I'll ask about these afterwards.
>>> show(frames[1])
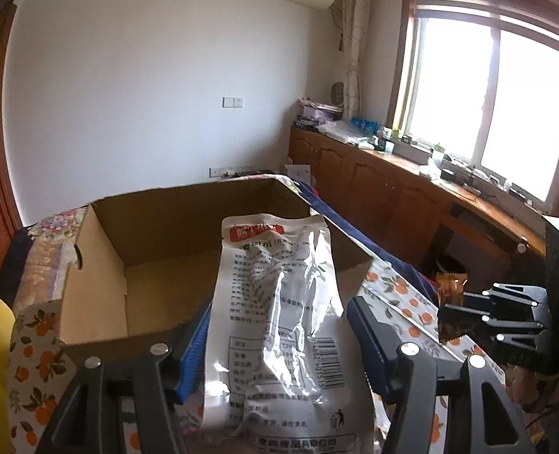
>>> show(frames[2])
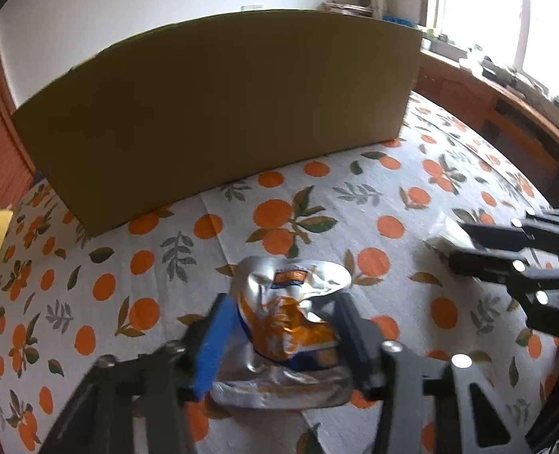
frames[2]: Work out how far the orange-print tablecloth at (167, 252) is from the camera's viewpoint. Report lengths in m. 0.15 m.
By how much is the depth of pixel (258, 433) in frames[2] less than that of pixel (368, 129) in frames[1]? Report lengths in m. 1.67 m.
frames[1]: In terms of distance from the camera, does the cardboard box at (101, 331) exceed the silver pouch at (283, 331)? Yep.
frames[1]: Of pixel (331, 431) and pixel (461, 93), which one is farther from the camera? Pixel (461, 93).
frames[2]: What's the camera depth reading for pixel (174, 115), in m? 0.12 m.
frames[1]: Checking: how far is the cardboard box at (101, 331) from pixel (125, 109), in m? 1.79 m.
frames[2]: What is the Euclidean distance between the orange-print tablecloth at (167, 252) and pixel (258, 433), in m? 0.12 m.
